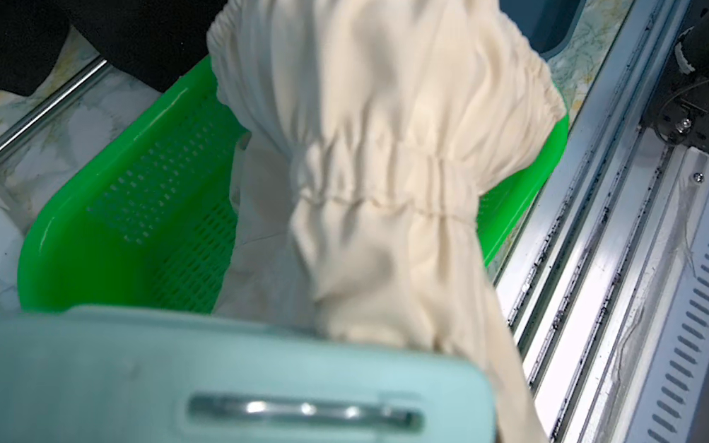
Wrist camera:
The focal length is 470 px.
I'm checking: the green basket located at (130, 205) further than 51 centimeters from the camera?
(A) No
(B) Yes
(A)
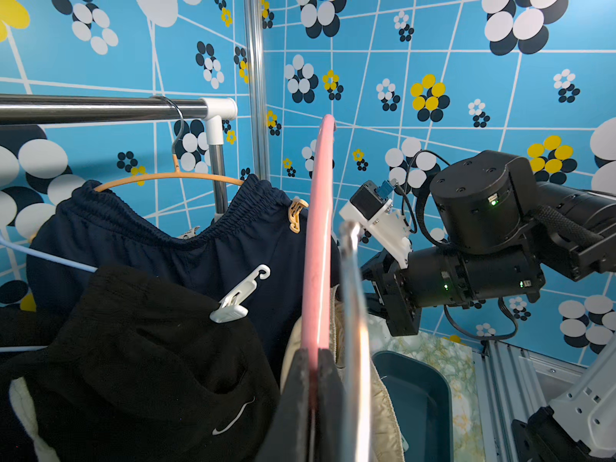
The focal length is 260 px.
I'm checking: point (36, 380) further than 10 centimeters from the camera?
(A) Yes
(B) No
(A)
